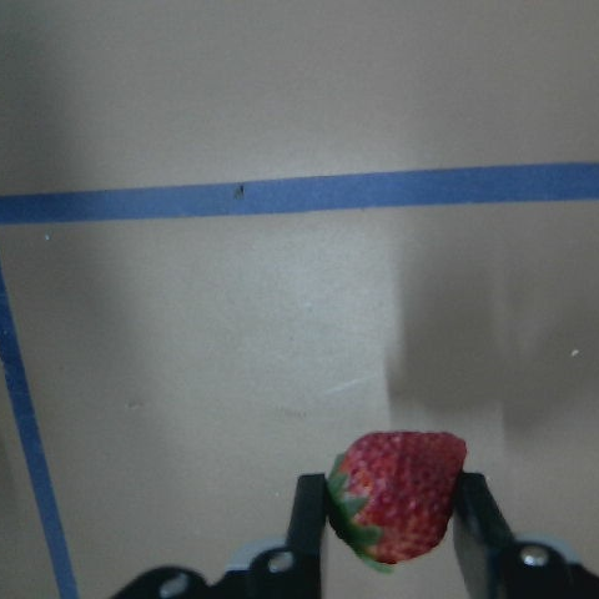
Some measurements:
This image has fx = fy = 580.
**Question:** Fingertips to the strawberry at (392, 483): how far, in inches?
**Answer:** 0.9 inches

